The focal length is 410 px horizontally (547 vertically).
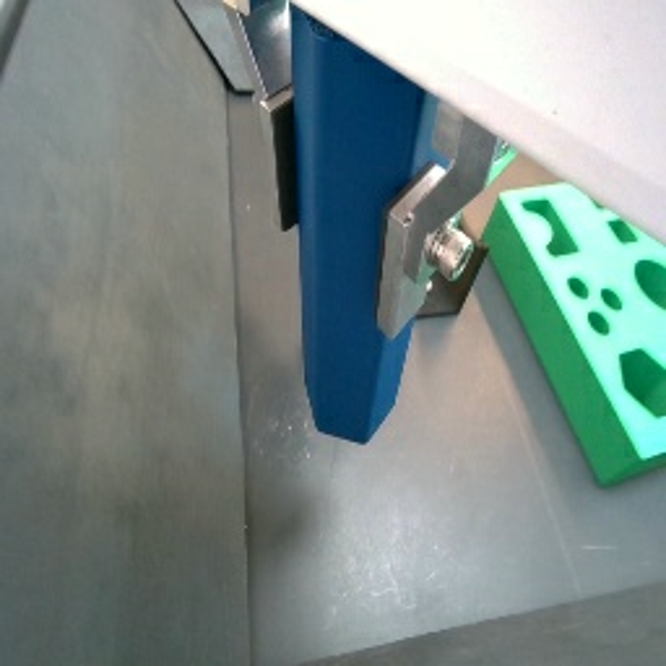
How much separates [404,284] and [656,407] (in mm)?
361

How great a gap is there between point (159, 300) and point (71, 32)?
0.20 metres

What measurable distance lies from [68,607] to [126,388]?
0.320 feet

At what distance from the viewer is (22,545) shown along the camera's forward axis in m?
0.19

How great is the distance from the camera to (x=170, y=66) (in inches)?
17.35

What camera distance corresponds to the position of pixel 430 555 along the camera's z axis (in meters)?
0.31

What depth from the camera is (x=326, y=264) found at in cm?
13.9

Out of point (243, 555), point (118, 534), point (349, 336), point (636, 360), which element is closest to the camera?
point (349, 336)

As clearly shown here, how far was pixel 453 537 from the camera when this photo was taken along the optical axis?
31.6cm

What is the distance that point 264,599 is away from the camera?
28.4 cm

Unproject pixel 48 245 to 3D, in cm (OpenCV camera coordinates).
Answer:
(-17.4, -4.1, 25.2)

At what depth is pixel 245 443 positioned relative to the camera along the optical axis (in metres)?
0.33

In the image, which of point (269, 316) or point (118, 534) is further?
point (269, 316)

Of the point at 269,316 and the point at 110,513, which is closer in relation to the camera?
the point at 110,513

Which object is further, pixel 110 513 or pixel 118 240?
pixel 118 240

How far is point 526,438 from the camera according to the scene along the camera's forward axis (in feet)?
1.19

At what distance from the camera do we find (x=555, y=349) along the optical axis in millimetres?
380

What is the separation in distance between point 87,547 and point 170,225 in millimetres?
207

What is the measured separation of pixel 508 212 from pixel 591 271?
90 millimetres

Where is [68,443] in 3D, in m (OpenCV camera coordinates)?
(-0.140, 0.045, 0.219)

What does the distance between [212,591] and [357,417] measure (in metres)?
0.14

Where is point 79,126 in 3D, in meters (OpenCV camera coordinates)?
(-0.188, -0.119, 0.308)

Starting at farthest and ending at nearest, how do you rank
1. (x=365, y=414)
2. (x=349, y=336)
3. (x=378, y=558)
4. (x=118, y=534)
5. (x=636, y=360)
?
(x=636, y=360) > (x=378, y=558) > (x=118, y=534) > (x=365, y=414) > (x=349, y=336)
